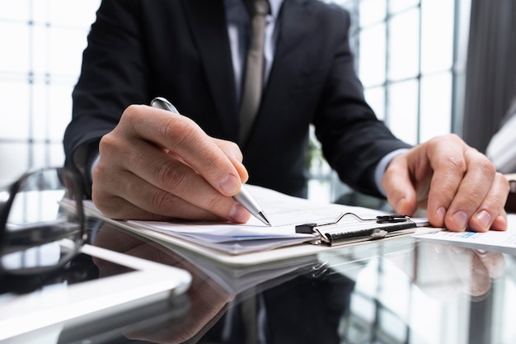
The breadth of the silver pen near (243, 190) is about 0.010 metres.
